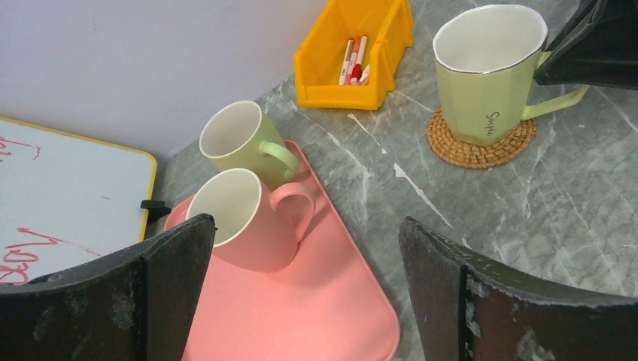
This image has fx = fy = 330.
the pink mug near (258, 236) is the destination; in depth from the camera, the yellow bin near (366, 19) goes closer
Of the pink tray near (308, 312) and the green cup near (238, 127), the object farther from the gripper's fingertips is the green cup.
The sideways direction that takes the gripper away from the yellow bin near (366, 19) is left.
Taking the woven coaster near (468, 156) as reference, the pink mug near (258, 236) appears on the left side in the photo.
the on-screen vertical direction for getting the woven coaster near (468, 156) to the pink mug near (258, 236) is down
